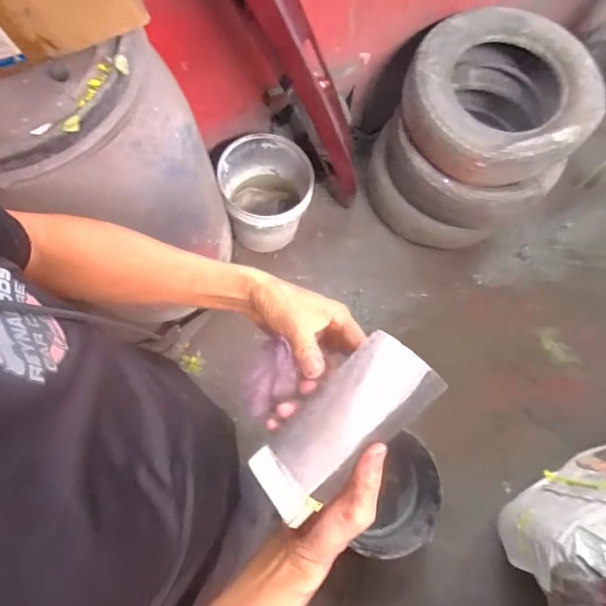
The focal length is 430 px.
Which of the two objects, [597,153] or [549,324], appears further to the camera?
[597,153]

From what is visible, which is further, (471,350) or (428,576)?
(471,350)

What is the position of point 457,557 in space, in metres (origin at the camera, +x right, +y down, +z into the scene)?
(0.451, 0.739, 1.282)

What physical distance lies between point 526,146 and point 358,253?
2.109ft

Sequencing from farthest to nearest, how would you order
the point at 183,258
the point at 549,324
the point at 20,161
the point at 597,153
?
the point at 597,153
the point at 549,324
the point at 20,161
the point at 183,258

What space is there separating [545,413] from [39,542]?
1505 mm

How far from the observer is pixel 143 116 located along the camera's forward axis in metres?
0.688

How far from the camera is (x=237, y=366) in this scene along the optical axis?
146.6 centimetres

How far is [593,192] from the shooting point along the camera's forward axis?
161.2 cm

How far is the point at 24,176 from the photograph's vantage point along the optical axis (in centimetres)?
61.0

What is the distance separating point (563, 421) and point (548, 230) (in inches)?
25.42

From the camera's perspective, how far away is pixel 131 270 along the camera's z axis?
447 millimetres

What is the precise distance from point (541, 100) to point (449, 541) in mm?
1393

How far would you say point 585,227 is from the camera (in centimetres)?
155.3

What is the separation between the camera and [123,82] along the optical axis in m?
0.612

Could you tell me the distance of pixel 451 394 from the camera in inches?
58.60

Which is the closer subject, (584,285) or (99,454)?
(99,454)

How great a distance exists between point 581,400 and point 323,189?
1.115 m

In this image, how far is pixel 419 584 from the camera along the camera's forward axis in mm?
1307

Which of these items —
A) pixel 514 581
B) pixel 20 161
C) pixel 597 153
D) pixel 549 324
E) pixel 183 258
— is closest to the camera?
pixel 183 258

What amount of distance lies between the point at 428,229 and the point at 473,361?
0.482 meters

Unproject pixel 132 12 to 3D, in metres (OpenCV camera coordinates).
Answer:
(-0.247, -0.423, 0.610)

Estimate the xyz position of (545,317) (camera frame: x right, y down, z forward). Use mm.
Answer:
(836, 45, 1474)
